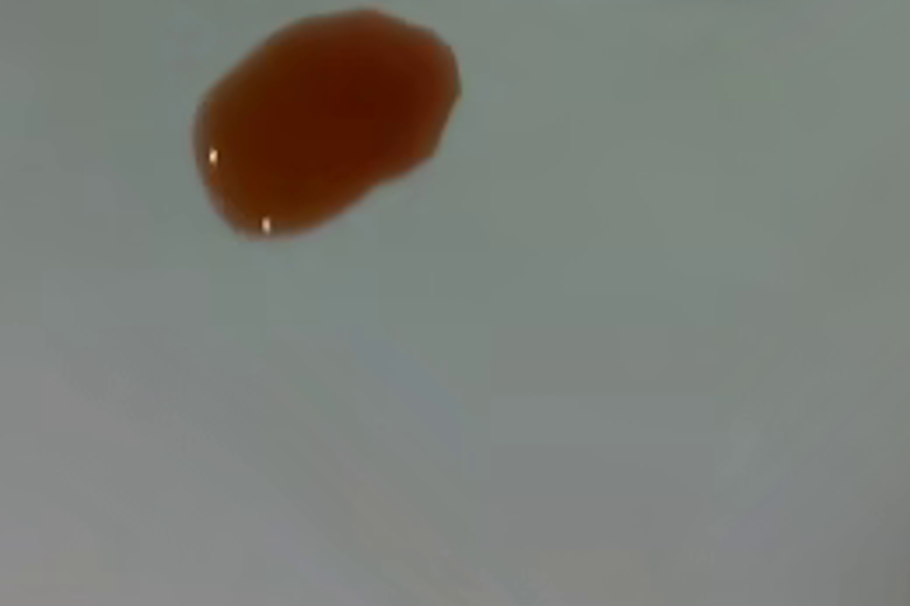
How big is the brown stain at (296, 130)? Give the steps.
Actual size: about 4.0 cm
Endpoints: (207, 186), (440, 43)
Apparent size = sqrt((440 - 207)^2 + (186 - 43)^2) = 273 px
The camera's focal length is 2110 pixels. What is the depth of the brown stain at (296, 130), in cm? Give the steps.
Distance = focal length * actual size / apparent size = 2110 * 4.0 / 273 = 30.9 cm
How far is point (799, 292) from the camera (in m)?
0.29
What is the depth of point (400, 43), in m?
0.31
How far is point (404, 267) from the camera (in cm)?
29.6
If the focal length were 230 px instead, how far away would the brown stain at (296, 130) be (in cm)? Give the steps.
Distance = focal length * actual size / apparent size = 230 * 4.0 / 273 = 3.4 cm
